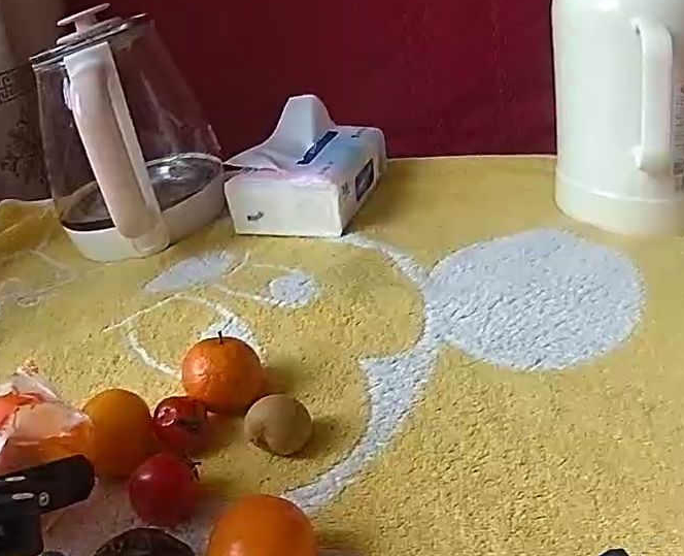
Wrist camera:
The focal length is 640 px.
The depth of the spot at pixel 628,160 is 0.40 meters.
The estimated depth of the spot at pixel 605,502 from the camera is 0.22 meters.
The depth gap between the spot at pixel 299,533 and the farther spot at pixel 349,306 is 0.17 meters.
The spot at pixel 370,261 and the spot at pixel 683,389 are 0.22 meters apart.
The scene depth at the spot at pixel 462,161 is 0.56 meters.
